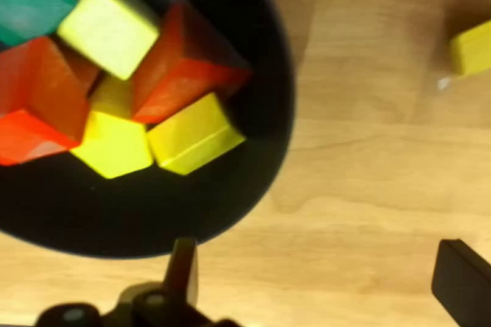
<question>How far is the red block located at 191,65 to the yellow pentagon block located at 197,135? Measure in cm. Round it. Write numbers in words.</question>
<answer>Three centimetres</answer>
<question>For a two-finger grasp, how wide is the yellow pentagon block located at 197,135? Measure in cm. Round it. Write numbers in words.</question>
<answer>Three centimetres</answer>
